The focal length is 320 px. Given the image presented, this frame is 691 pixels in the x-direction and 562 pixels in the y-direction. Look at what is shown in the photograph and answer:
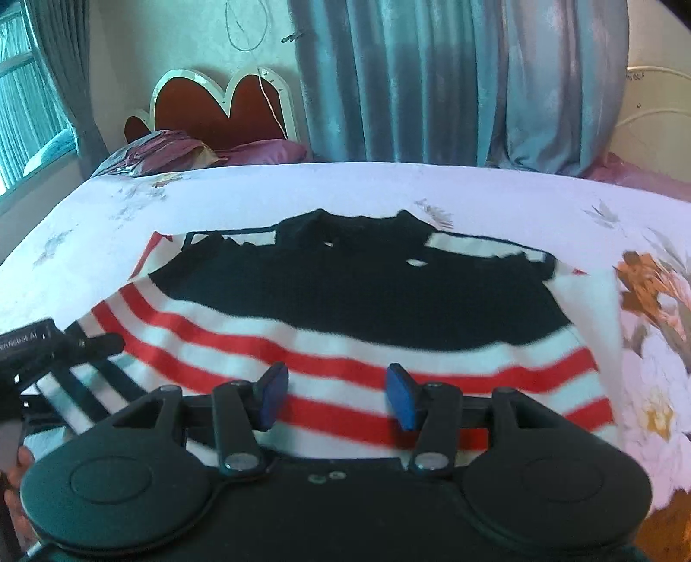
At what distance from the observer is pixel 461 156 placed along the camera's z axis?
1.208 metres

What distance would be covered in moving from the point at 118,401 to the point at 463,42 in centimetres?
143.2

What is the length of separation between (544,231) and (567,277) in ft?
0.297

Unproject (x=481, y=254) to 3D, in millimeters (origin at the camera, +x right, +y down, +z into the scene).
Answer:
(122, -33, 251)

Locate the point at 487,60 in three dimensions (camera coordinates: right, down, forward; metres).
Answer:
(0.567, -0.876, 0.865)

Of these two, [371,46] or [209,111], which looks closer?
[371,46]

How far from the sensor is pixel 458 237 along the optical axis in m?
0.270

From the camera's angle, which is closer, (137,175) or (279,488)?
(279,488)

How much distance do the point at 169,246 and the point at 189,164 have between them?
4.084 feet

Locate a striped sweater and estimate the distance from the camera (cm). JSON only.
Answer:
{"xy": [353, 303], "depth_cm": 22.7}

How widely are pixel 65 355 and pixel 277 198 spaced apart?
30.6 cm

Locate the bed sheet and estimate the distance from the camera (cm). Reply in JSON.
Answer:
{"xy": [259, 195], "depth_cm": 41.0}

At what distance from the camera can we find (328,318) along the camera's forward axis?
219 mm

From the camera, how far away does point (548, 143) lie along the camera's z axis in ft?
3.000

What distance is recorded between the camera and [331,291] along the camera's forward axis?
0.788 feet

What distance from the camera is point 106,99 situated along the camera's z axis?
1.389 meters

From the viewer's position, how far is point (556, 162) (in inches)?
37.29

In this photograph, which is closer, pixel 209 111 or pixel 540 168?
pixel 540 168

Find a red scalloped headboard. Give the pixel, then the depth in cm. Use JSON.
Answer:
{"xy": [216, 113], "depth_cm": 141.2}

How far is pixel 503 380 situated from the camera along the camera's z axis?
0.523 ft
